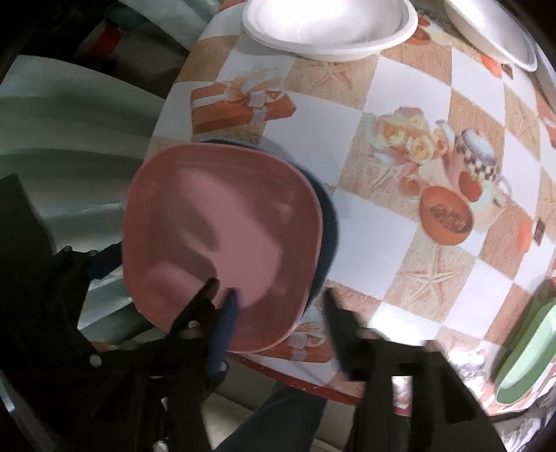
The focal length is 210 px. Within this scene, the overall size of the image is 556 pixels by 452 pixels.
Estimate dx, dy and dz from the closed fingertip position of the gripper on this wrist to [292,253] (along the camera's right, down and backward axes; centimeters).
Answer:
(0.9, -2.3, -3.3)

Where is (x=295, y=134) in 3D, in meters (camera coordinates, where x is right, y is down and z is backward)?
(0.013, -0.078, -0.154)

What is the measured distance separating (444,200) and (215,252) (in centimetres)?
19.7

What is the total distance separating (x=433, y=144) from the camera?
0.119 meters

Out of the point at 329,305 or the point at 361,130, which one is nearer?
the point at 329,305

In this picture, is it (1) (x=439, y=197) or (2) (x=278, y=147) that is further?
(2) (x=278, y=147)

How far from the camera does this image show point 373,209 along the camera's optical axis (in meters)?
0.143

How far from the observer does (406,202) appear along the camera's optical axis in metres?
0.133

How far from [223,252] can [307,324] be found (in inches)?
3.90

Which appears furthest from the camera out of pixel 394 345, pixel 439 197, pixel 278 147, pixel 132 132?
pixel 132 132

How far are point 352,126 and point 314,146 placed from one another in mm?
34

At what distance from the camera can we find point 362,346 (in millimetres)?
71

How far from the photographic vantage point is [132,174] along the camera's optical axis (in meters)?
0.439

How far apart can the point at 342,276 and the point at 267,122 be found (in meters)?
0.137

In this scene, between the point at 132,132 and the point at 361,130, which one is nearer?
the point at 361,130

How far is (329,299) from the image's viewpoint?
101 millimetres

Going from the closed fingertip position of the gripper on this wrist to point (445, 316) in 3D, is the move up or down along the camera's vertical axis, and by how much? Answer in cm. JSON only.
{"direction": "down", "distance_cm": 3.0}

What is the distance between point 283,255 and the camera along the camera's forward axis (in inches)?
6.61

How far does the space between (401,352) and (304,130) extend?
156 millimetres

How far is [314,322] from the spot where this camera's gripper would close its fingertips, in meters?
0.065

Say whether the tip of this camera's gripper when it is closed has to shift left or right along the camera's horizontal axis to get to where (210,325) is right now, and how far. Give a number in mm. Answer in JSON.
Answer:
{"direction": "left", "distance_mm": 30}

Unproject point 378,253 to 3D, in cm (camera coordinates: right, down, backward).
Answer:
(7.2, 1.4, -14.5)

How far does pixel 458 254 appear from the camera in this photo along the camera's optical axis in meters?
0.121

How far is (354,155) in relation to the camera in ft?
0.465

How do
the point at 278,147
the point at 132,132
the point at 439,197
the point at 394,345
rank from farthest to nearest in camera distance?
the point at 132,132 → the point at 278,147 → the point at 439,197 → the point at 394,345

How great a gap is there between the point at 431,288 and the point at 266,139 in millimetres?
177

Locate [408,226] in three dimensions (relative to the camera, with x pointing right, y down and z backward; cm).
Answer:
(9.3, -0.7, -13.5)
